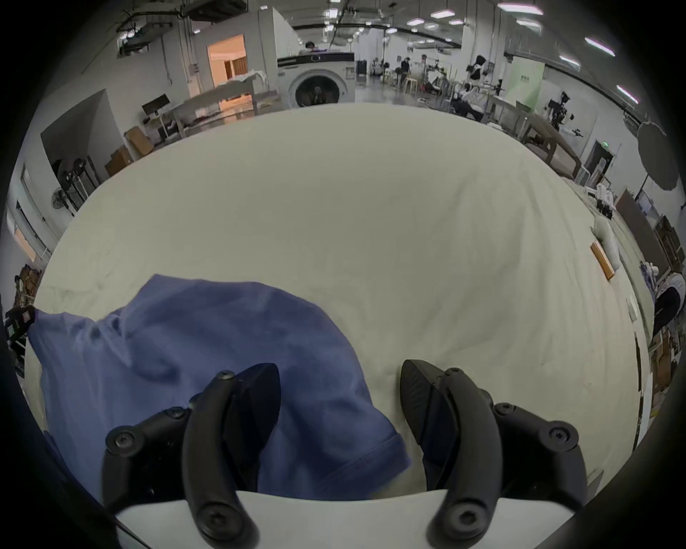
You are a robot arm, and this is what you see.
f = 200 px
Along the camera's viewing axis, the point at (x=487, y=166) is 10 inches out.
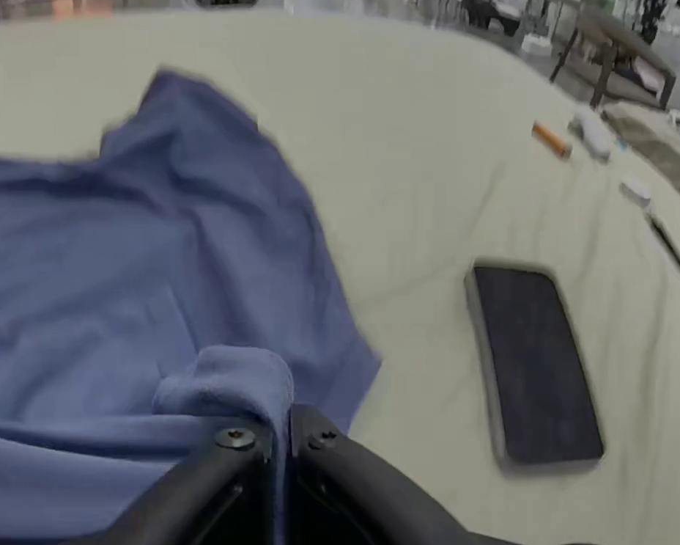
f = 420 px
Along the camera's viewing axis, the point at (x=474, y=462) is 9 inches out.
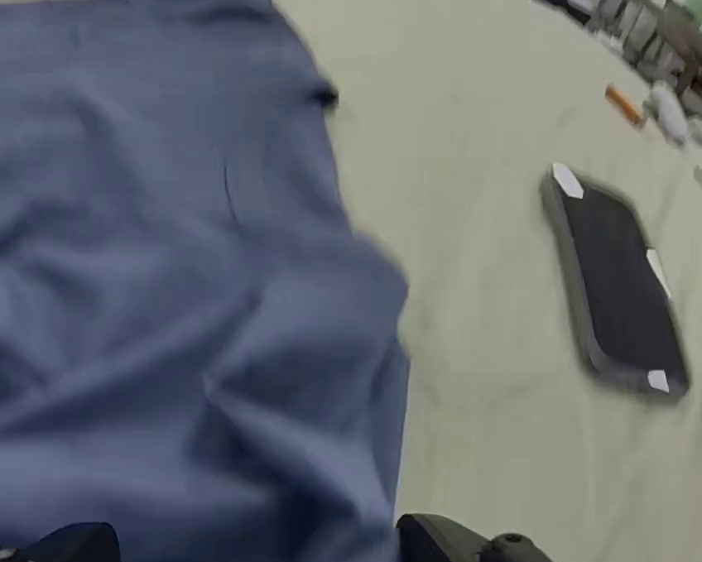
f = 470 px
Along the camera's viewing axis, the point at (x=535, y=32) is 27 inches out.
